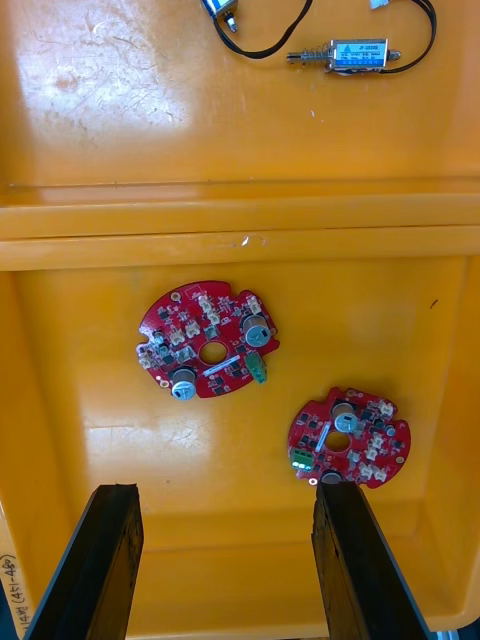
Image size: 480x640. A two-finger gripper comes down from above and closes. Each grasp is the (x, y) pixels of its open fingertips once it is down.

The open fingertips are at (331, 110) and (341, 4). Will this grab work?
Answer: Yes

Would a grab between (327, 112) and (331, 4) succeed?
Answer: Yes

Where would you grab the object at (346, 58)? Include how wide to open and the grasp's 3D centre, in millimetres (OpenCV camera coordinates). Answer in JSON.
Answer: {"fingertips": [[330, 96], [335, 22]], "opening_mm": 35, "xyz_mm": [57, -138, 215]}

